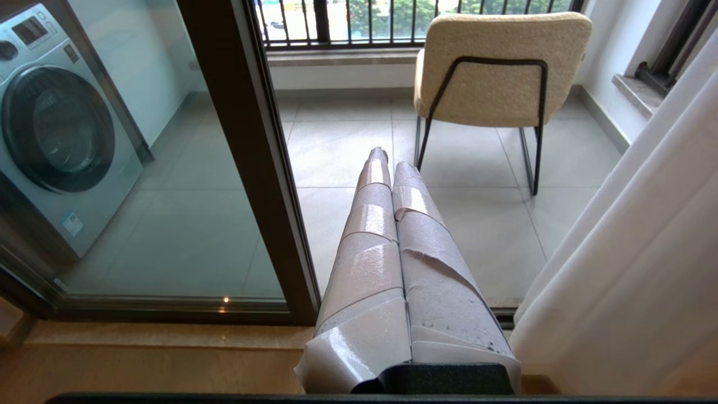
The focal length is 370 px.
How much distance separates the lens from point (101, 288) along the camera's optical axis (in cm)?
110.7

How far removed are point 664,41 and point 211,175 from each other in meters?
1.80

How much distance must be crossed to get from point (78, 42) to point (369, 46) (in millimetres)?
1687

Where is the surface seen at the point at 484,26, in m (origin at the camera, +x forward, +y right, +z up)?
(1.011, 0.357, 0.508)

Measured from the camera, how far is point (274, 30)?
2.02 m

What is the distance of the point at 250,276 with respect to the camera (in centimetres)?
102.3

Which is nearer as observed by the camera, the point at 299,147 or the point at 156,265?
the point at 156,265

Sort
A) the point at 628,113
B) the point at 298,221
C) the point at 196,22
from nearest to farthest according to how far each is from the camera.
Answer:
the point at 196,22 < the point at 298,221 < the point at 628,113

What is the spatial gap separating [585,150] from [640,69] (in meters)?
0.38

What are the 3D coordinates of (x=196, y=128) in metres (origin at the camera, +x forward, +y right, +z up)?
(0.647, -0.286, 0.142)

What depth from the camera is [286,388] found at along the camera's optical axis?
1075mm

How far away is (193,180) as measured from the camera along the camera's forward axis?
0.75 meters

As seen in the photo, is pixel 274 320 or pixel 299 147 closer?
pixel 274 320

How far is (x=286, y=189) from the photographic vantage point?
757mm

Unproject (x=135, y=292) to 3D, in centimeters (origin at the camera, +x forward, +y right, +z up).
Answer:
(111.3, -68.0, -25.8)

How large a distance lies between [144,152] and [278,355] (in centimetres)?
73.9

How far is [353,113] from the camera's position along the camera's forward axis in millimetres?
2037

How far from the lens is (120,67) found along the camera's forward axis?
57.0cm

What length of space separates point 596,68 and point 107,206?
2141mm

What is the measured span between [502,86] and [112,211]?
3.798 feet

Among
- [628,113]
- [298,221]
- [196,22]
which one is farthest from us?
[628,113]

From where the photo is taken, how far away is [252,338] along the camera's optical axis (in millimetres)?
1166

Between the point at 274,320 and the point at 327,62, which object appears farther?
the point at 327,62
